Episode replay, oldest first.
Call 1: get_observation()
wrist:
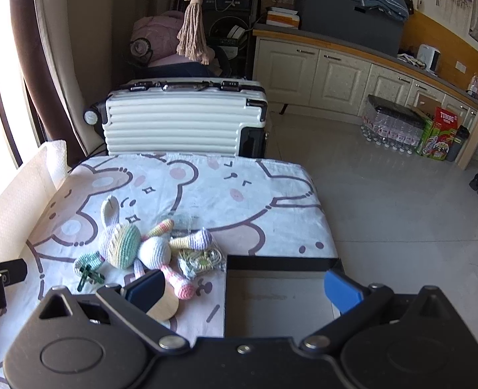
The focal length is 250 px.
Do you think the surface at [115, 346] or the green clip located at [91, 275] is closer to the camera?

The surface at [115, 346]

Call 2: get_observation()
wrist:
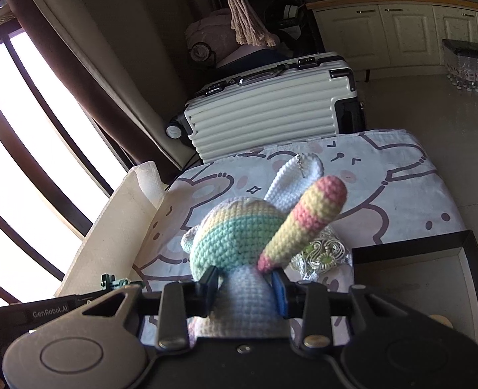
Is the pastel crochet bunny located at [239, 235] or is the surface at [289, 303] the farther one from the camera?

The pastel crochet bunny located at [239, 235]

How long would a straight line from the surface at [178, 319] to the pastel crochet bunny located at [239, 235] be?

6.0cm

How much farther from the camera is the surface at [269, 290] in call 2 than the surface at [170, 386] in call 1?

7.0cm

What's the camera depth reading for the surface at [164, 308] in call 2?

7.1cm

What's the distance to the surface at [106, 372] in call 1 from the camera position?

3.8cm

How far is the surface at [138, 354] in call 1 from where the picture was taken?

4.7cm

